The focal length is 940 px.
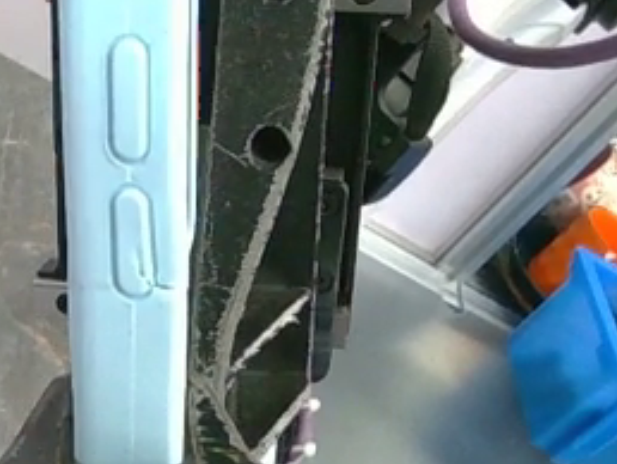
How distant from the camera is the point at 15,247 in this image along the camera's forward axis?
2.029 feet

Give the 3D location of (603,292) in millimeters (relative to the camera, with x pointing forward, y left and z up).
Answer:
(815, -237, -51)

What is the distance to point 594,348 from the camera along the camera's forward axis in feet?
2.581

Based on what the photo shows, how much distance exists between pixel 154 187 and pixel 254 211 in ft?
0.291

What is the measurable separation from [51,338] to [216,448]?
497 mm

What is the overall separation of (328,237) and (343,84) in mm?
36

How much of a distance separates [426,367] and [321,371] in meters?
0.592

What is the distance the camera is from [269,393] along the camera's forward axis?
21.1 centimetres

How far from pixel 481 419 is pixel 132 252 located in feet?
2.425

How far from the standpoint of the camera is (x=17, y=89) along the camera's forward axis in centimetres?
74.7

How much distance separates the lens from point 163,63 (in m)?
0.086

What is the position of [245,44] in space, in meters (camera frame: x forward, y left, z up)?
(0.184, 0.013, 0.036)

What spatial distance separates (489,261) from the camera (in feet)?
3.235

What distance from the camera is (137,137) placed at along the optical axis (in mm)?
87

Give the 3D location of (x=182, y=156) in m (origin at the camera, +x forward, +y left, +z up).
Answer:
(0.090, 0.012, 0.007)

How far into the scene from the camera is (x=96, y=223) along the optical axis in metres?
0.090

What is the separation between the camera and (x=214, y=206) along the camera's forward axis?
178 mm

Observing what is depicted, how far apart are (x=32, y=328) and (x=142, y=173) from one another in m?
0.517
